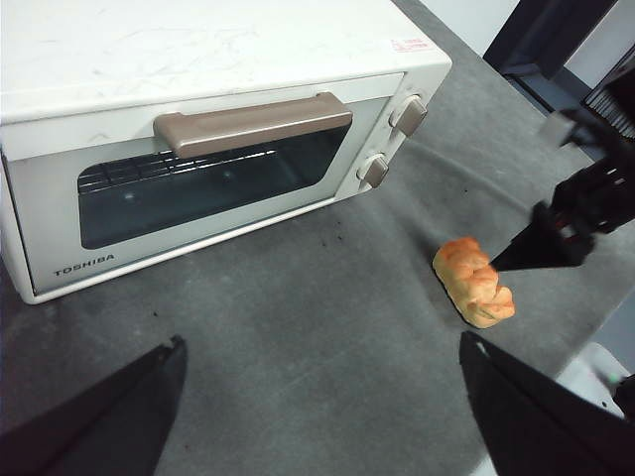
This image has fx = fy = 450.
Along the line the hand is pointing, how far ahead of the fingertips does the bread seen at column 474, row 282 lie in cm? About 33.6 cm along the axis.
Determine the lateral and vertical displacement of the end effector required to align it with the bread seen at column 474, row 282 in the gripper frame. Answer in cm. Shift 16.1 cm right and 14.4 cm down.
